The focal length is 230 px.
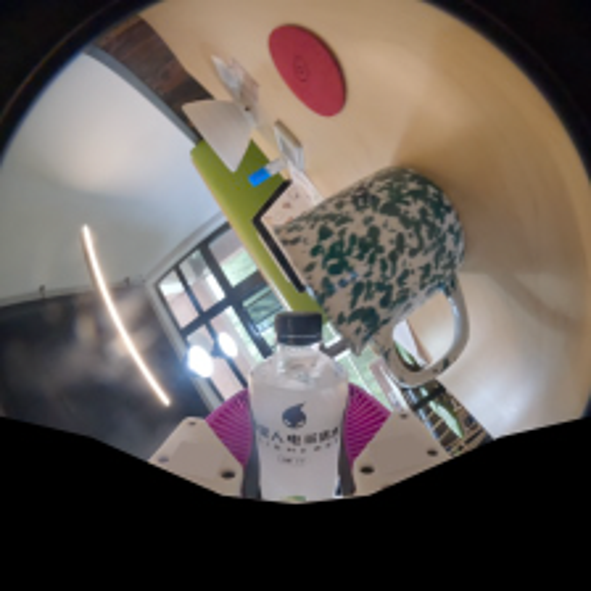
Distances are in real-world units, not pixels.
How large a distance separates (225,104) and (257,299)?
9.561 ft

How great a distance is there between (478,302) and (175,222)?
2.824 m

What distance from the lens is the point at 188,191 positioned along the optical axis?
1965 mm

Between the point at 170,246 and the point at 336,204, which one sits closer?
the point at 336,204

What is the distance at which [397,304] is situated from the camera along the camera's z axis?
4.06 inches

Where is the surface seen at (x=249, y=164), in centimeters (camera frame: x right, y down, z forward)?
(-25.8, -70.0, 109.2)

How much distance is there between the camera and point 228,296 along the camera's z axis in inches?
125.41

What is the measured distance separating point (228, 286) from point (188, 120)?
249.0 centimetres

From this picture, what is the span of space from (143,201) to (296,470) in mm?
2232

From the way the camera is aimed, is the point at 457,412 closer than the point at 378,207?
No

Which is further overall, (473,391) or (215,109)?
(215,109)

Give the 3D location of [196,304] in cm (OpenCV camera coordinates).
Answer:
(-149.8, 15.9, 321.6)

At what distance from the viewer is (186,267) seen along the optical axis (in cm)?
323.5

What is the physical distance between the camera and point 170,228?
92.37 inches

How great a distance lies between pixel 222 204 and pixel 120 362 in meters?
2.327

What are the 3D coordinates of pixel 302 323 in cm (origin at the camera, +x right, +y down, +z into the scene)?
(0.3, 1.5, 11.6)

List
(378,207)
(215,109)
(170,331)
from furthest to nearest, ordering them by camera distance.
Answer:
(170,331)
(215,109)
(378,207)

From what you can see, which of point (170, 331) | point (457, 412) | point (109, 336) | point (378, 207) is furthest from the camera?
point (170, 331)

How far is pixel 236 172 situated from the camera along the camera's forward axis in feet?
3.612

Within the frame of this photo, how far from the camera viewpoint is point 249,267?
3151mm

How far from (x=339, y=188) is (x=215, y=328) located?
326.7 centimetres

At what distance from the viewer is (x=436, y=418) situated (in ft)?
7.084

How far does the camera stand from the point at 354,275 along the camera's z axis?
0.100m
